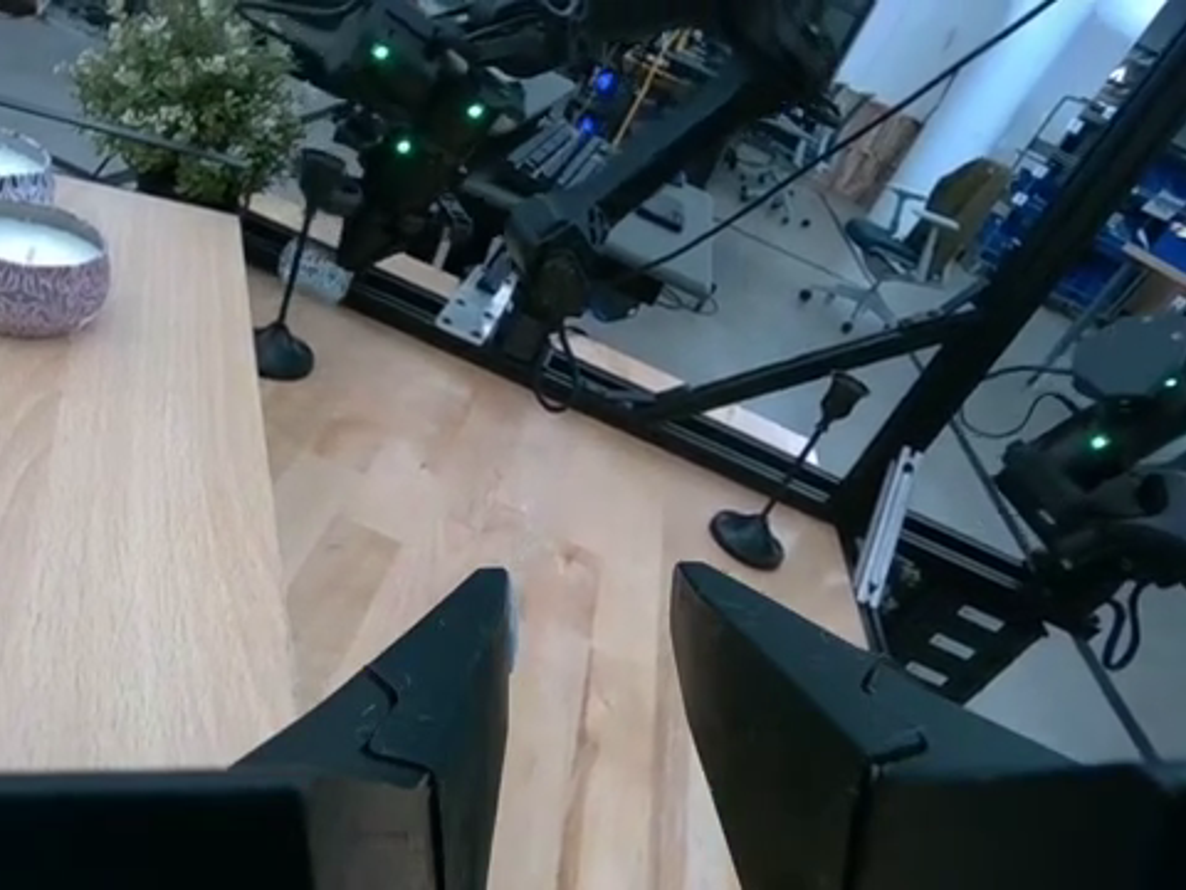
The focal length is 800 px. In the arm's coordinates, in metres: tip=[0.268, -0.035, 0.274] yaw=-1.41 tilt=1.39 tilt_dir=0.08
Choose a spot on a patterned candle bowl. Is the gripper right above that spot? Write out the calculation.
Patterned candle bowl: pixel (18, 250)
Going straight down, the gripper lands: below the picture
Error right in the picture ≈ -0.183 m
Error up in the picture ≈ 0.233 m
Picture right, in the arm's axes = (cos(yaw), sin(yaw)) = (cos(-1.41), sin(-1.41)) = (0.160, -0.987)
Picture up, in the arm's axes = (-sin(yaw), cos(yaw)) = (0.987, 0.160)
Move = error right × picture right + error up × picture up = -0.183 × (0.160, -0.987) + 0.233 × (0.987, 0.160) = (0.201, 0.218) m
Goal = tip + move = (0.268, -0.035) + (0.201, 0.218) = (0.469, 0.183) m
Distance to move = √(0.201² + 0.218²) = 0.297 m
Lined up (within 0.02 m)? 0.297 ≥ 0.02, so no
